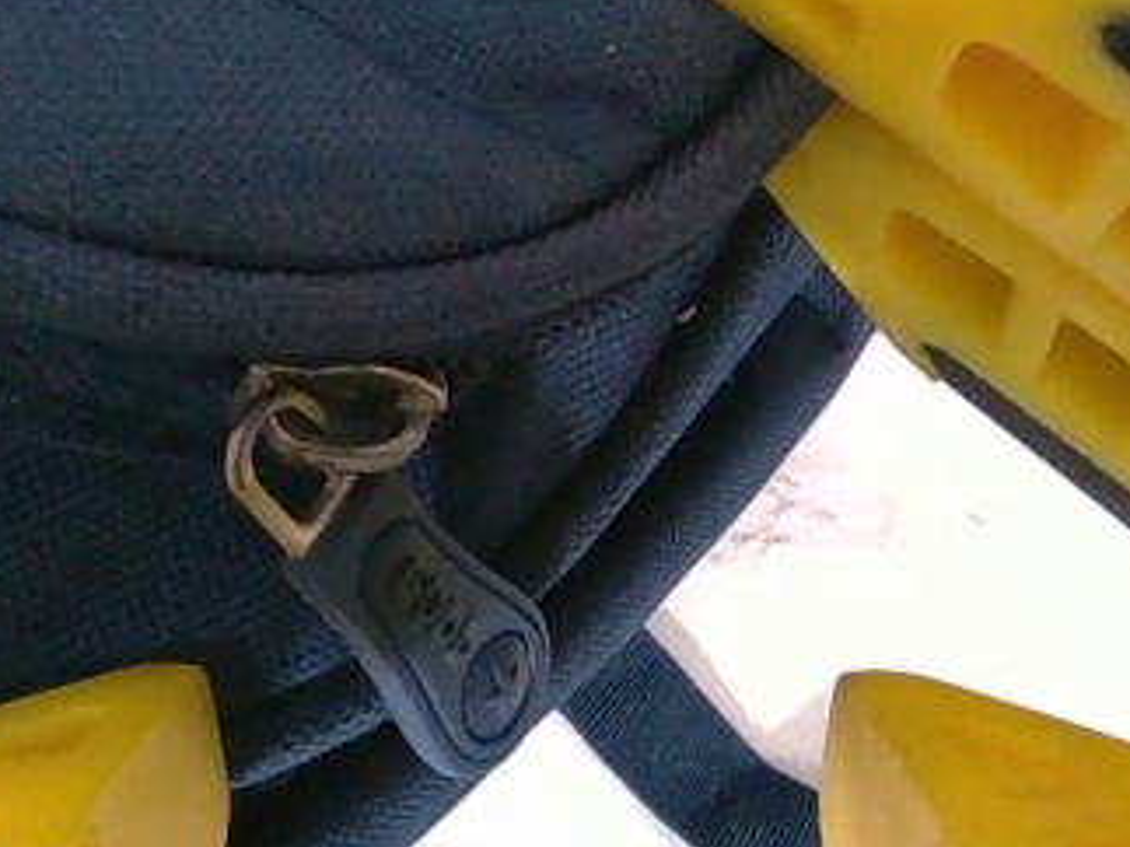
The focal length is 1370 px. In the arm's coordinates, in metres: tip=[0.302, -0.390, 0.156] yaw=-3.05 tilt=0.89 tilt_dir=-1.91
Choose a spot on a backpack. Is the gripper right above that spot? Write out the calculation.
Backpack: at (50, 36)
Spot straight below the gripper: (523, 739)
Error right in the image ≈ -0.038 m
Error up in the image ≈ 0.039 m
Image right, in the arm's axes = (cos(yaw), sin(yaw)) = (cos(-3.05), sin(-3.05)) = (-0.996, -0.091)
Image up, in the arm's axes = (-sin(yaw), cos(yaw)) = (0.091, -0.996)
Move = error right × image right + error up × image up = -0.038 × (-0.996, -0.091) + 0.039 × (0.091, -0.996) = (0.041, -0.035) m
Goal = tip + move = (0.302, -0.390) + (0.041, -0.035) = (0.343, -0.425) m
Length of the move = √(0.041² + (-0.035)²) = 0.054 m
Lined up (within 0.02 m)? 0.054 ≥ 0.02, so no
